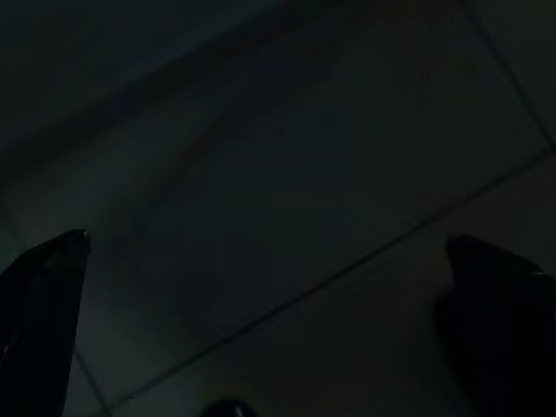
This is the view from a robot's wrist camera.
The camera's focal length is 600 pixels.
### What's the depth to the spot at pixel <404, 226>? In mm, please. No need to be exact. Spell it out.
six hundred fifty-nine millimetres

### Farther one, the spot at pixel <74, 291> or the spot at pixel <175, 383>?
the spot at pixel <175, 383>

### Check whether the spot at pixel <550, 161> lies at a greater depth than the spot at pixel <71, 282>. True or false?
true

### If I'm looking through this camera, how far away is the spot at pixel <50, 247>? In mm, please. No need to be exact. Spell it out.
ninety-three millimetres

